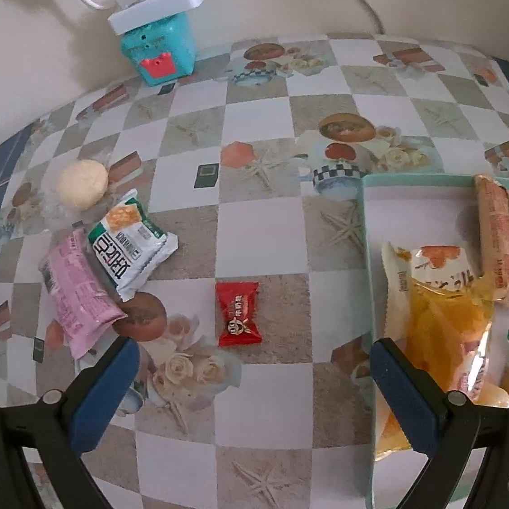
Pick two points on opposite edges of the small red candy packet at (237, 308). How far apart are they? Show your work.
True span ≈ 4.2 cm
Edges: (236, 281), (240, 345)
Span in the image = sqrt((240 - 236)^2 + (345 - 281)^2) = 64 px
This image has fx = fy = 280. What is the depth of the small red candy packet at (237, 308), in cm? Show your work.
Distance from the camera = focal length * true span / span in the image = 280 * 4.2 / 64 = 18.4 cm
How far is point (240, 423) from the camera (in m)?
0.16
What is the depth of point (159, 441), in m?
0.16
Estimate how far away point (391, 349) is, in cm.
9.1
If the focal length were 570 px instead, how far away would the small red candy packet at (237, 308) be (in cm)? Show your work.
Distance from the camera = focal length * true span / span in the image = 570 * 4.2 / 64 = 37.4 cm
